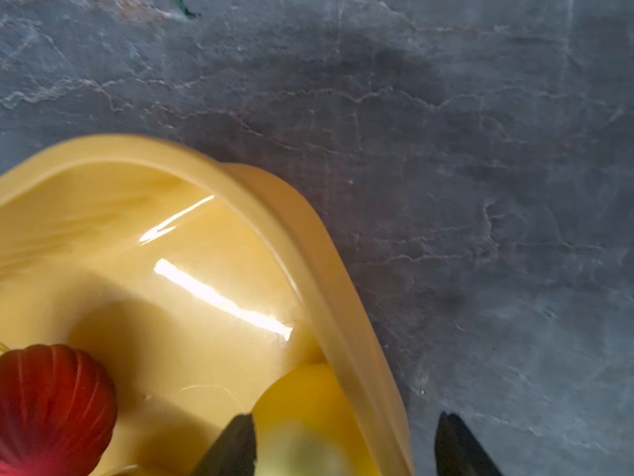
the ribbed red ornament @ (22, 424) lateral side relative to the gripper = Left.
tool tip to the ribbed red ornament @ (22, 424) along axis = 24 millimetres.
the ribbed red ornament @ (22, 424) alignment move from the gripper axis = 111 millimetres to the left and 28 millimetres down.
